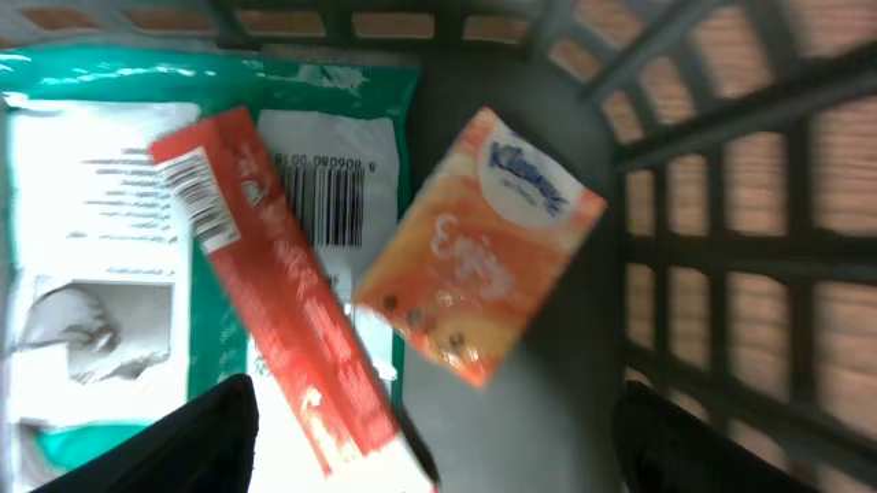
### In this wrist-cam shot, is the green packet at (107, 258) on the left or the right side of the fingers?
It's left for the green packet at (107, 258).

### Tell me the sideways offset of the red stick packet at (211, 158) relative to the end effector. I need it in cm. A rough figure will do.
Looks like 7 cm left.

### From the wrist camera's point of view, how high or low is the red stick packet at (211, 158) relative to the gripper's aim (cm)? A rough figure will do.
Shift 3 cm up to line up.

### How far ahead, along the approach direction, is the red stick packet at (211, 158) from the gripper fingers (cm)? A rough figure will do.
7 cm forward.

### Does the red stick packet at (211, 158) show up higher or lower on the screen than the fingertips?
In the shot, the red stick packet at (211, 158) appears higher than the fingertips.

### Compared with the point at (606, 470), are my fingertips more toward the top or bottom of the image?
The fingertips are nearer the top of the image than the point at (606, 470).

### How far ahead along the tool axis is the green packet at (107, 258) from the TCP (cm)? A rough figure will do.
Roughly 6 cm ahead of the tips.

